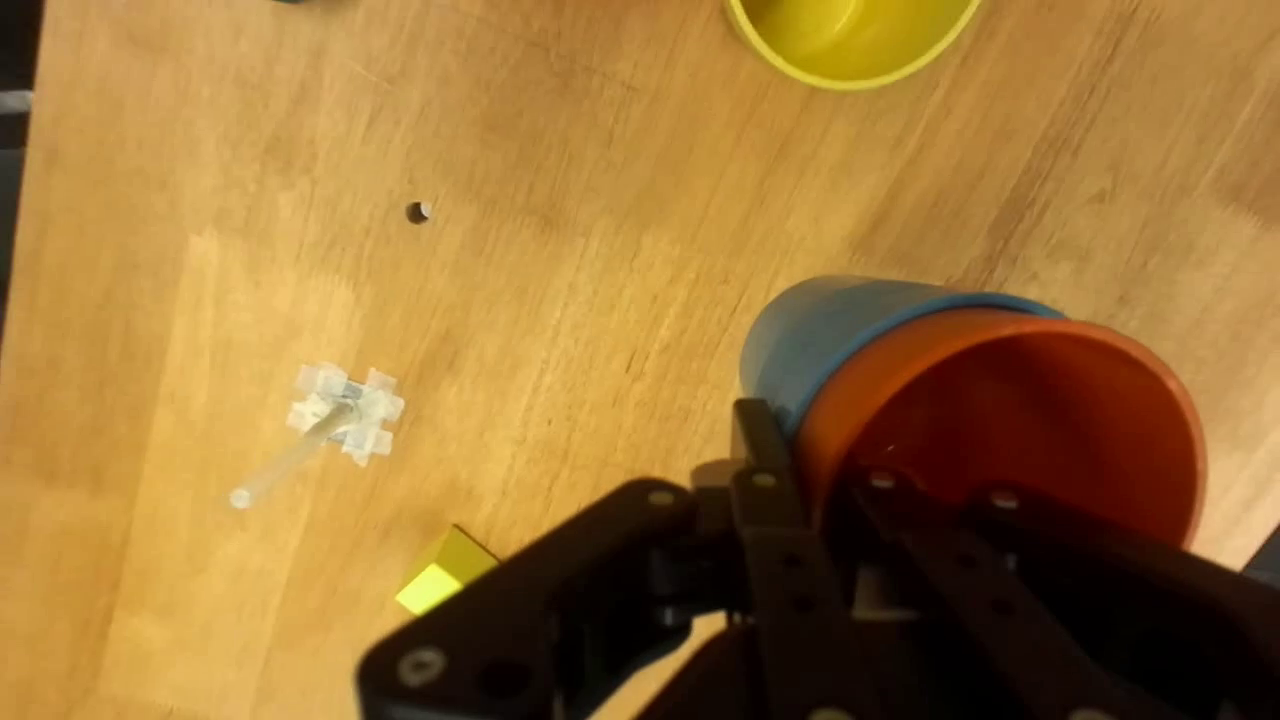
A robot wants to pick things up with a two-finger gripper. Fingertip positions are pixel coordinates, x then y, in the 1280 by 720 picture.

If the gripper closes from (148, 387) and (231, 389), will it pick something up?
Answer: No

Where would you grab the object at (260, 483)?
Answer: [[242, 470], [321, 473]]

